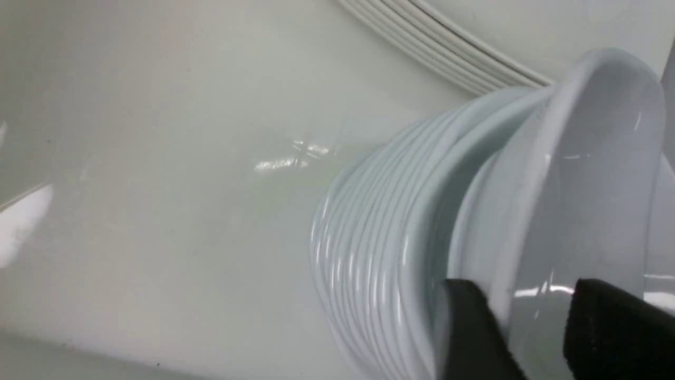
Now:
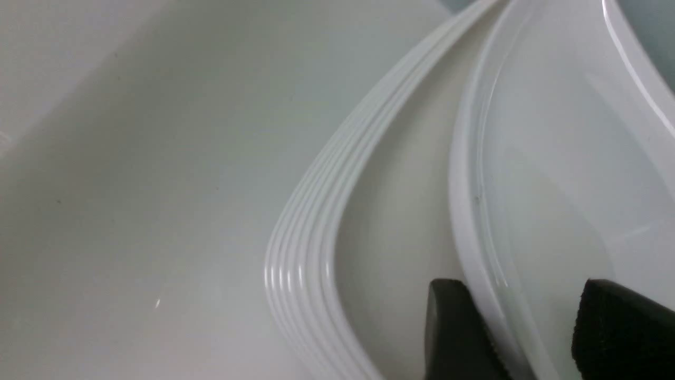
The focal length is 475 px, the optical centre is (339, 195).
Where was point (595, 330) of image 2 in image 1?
on the gripper
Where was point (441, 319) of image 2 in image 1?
on the gripper
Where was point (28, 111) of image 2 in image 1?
out of view
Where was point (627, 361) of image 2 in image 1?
on the gripper
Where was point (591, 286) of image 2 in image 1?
on the gripper
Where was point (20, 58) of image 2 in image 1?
out of view
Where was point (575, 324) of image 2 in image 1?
on the gripper
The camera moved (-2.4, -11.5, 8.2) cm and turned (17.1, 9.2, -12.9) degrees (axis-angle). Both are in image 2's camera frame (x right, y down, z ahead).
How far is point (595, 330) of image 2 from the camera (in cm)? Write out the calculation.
Same point in image 1: it moves with the camera, so can't triangulate
Depth by eye ≈ 10.0 cm
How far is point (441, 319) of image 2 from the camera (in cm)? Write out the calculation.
Same point in image 1: it moves with the camera, so can't triangulate
Depth by eye ≈ 10.2 cm
